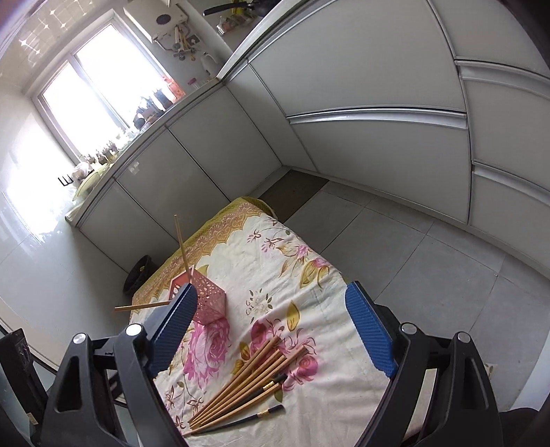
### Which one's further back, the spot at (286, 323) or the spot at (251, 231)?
the spot at (251, 231)

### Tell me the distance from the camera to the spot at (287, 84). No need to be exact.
It's about 652 millimetres away.

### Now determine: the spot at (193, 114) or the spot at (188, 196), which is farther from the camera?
Probably the spot at (188, 196).

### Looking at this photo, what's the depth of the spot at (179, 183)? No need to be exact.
1089 millimetres.

